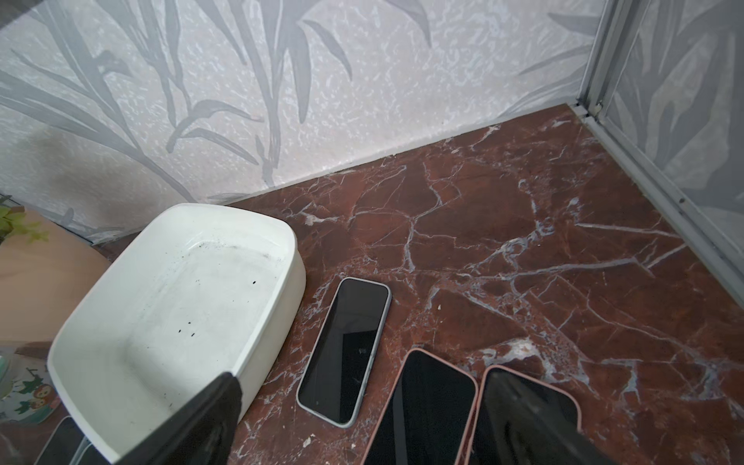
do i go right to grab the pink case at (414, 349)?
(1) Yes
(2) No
(1) Yes

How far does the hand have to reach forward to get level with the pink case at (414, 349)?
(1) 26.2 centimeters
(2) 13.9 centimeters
(2) 13.9 centimeters

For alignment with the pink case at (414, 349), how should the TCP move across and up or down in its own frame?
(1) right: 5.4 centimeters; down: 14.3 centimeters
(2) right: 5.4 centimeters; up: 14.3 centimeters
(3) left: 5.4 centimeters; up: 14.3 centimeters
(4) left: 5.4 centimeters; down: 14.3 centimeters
(1) right: 5.4 centimeters; down: 14.3 centimeters

